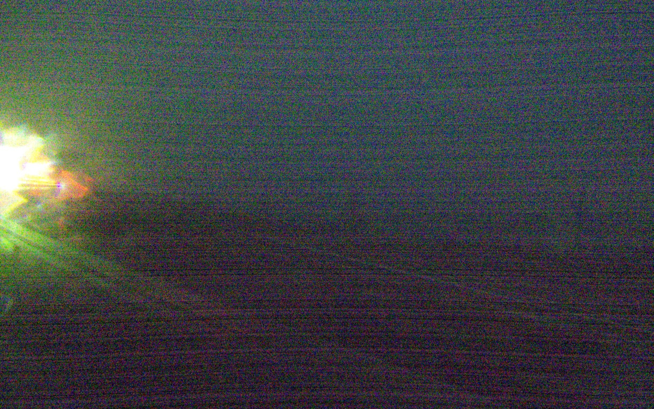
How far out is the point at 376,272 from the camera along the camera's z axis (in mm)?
8727

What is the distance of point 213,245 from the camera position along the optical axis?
10.3 metres

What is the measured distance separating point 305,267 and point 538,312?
17.9ft

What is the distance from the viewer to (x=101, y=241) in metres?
11.0

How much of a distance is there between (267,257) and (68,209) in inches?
529

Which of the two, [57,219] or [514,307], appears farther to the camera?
[57,219]

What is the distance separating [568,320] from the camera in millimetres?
6823

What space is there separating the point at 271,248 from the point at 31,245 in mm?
6031

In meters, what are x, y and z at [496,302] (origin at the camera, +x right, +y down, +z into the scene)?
(3.72, 1.89, 7.46)

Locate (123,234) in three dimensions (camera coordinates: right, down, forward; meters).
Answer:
(-7.08, 0.68, 11.59)

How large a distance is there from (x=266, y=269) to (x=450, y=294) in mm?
4695

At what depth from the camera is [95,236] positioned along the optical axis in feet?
37.7

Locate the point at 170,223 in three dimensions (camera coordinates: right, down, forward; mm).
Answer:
(-6140, 370, 13087)

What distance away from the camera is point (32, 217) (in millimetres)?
14922

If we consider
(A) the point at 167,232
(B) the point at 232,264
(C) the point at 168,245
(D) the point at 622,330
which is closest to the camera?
(D) the point at 622,330

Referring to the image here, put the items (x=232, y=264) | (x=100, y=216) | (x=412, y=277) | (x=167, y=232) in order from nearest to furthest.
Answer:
(x=412, y=277), (x=232, y=264), (x=167, y=232), (x=100, y=216)

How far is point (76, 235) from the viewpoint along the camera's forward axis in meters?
11.6

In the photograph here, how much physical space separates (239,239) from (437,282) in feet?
20.7

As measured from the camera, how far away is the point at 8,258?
6164 millimetres

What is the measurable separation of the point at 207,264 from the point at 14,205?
18.6 meters

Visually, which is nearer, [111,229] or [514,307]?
[514,307]

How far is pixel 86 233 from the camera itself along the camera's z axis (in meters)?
11.6

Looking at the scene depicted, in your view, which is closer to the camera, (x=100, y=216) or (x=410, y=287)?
(x=410, y=287)
